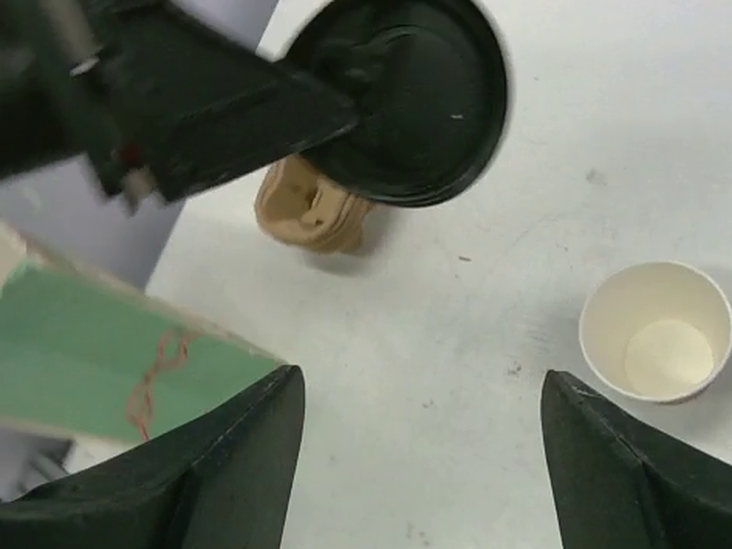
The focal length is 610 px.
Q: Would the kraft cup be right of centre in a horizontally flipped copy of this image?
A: no
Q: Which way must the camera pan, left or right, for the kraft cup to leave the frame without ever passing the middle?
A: left
